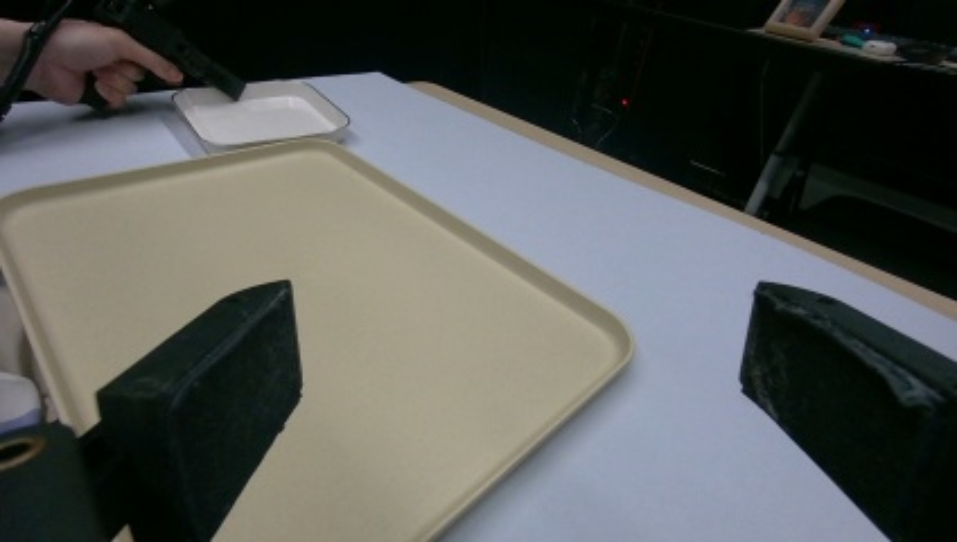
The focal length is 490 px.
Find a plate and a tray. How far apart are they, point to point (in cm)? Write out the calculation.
Plate: at (281, 109), depth ≈ 58.6 cm
Tray: at (459, 351), depth ≈ 28.7 cm
Gap across the image ≈ 32.9 cm
Depth gap = 58.6 − 28.7 = 29.9 cm
Total distance = √(gap across the image² + depth gap²) = √(32.9² + 29.9²) = 44.5 cm
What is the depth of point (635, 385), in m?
0.284
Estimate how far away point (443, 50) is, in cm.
128.9
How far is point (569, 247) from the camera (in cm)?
40.4
